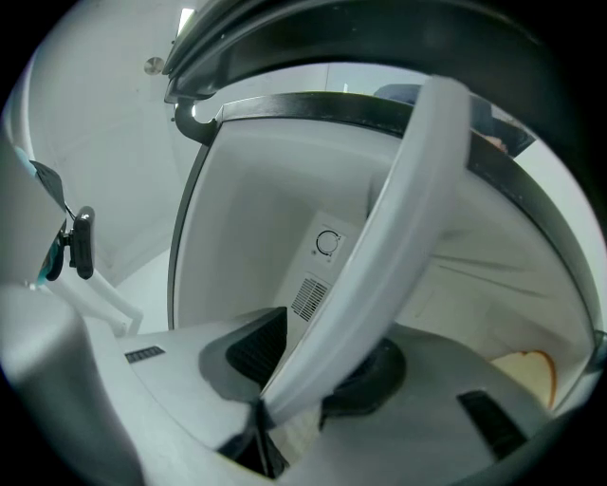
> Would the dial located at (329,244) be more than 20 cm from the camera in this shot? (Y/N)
Y.
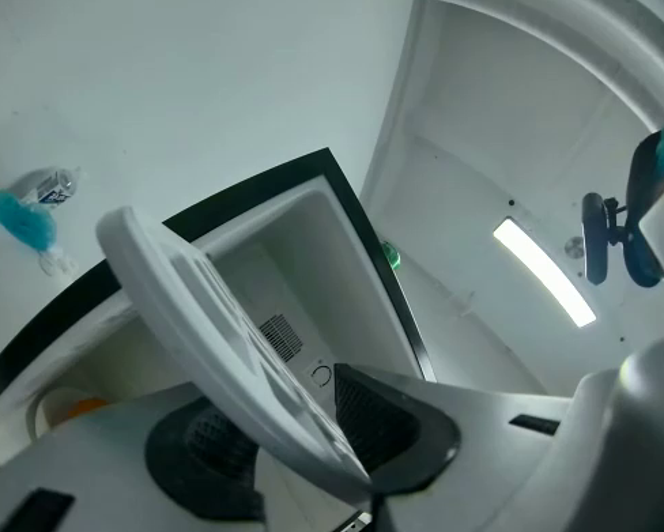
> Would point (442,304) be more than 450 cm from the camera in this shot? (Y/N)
N.
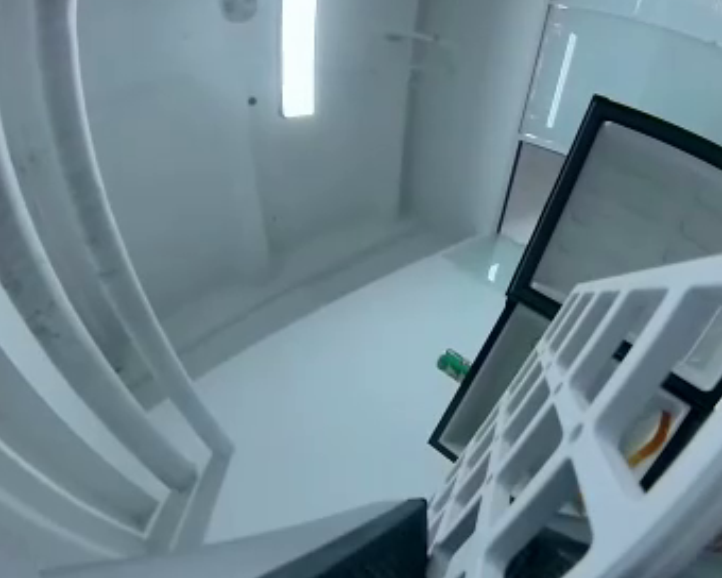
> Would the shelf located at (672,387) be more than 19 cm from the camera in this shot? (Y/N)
Y.
